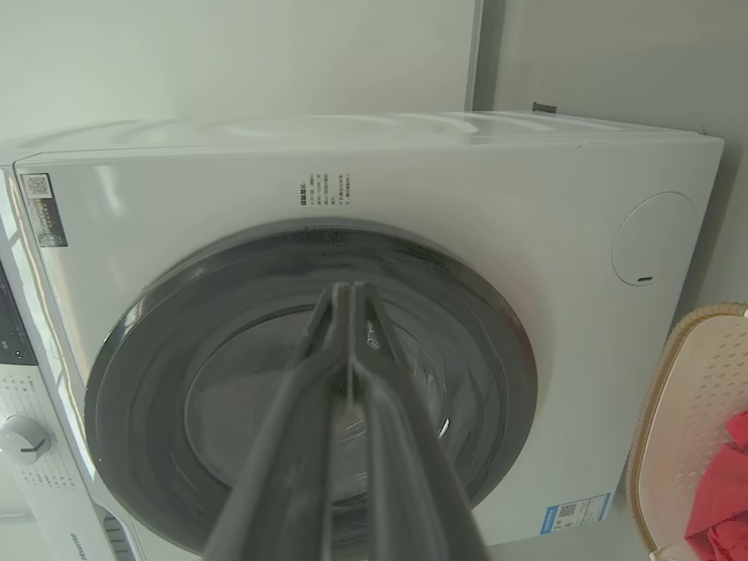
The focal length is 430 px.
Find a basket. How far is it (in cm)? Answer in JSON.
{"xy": [743, 348], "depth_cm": 40.4}
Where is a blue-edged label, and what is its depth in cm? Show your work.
Pixel: (583, 512)
Edges: (543, 521), (608, 506)
Span in pixels = √((608 - 543)² + (521 - 506)²) = 67 px
True span ≈ 10.2 cm
Depth = focal length × true span / span in pixels = 430 × 10.2 / 67 = 65.5 cm
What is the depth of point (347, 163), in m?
0.398
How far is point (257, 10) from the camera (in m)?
0.838
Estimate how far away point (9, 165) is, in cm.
37.0
